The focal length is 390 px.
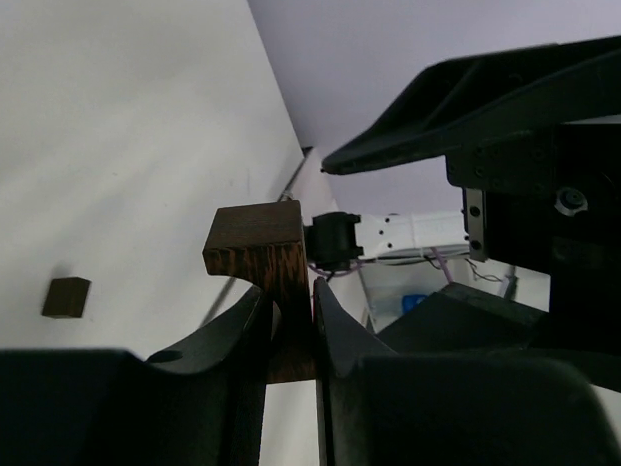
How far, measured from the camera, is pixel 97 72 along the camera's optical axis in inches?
14.61

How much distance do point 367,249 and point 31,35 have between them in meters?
0.428

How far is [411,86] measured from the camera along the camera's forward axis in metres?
0.170

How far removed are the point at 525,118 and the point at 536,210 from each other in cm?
6.9

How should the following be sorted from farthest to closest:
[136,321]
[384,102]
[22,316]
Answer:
[384,102] → [136,321] → [22,316]

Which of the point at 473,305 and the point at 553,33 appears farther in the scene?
the point at 553,33

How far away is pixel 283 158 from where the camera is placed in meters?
0.731

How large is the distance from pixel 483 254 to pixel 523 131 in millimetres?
90

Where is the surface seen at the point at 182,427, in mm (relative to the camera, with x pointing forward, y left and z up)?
(51, 17, -26)

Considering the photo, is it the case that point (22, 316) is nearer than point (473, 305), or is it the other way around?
point (473, 305)

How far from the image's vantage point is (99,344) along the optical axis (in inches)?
13.35

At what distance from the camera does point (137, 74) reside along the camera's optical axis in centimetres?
41.8

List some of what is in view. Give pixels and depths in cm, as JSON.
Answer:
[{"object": "dark brown arch block", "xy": [257, 245], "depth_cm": 11.5}]

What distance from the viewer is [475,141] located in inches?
5.30

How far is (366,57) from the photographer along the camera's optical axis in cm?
70.4

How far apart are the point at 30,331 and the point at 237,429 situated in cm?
29.4

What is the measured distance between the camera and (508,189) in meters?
0.177

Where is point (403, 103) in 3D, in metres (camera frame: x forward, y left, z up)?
(0.166, -0.039, 0.055)
